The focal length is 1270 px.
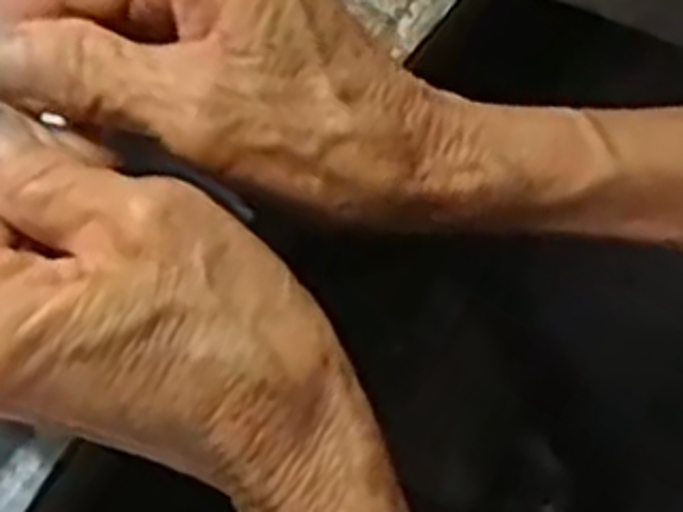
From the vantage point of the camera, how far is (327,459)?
255 millimetres

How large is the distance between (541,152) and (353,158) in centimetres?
4.9

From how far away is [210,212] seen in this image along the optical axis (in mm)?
252

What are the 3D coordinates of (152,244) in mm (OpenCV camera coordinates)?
(-37, -2, 247)

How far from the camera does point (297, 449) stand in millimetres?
253

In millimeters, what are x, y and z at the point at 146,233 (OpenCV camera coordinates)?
(-38, -4, 247)

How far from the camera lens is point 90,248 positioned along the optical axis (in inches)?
9.99

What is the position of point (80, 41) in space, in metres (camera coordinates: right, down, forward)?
(-0.057, -0.046, 0.271)

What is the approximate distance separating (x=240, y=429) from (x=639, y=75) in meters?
0.343

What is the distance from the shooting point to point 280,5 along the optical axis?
0.265 metres

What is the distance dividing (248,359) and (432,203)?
60mm

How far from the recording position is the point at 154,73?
0.264m

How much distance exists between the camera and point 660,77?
542mm

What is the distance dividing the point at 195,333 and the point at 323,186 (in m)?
0.046

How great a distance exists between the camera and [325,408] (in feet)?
0.837

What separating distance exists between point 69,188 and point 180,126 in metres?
0.026

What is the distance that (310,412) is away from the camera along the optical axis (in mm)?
253
